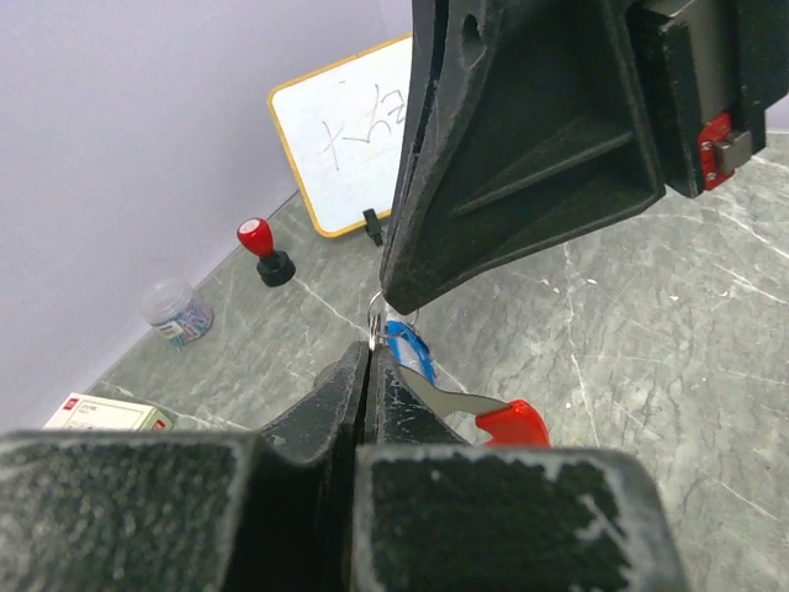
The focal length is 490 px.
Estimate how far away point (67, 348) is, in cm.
53.0
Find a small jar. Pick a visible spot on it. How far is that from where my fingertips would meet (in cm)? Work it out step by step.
Where the fingertips would meet: pixel (397, 360), depth ≈ 14.9 cm
Small jar: pixel (174, 308), depth ≈ 50.7 cm
Ahead = object depth - fingertip depth = 50.7 - 14.9 = 35.8 cm
Right of the fingertips ≈ -23.2 cm
Down from the fingertips ≈ -0.8 cm
Straight-line distance = √(ahead² + right² + down²) = √(35.8² + (-23.2)² + (-0.8)²) = 42.7 cm
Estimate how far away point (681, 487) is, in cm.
30.0
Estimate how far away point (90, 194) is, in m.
0.507
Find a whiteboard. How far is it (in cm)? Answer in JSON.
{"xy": [338, 116], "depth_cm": 58.0}
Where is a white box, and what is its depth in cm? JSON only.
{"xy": [83, 412], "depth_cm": 44.9}
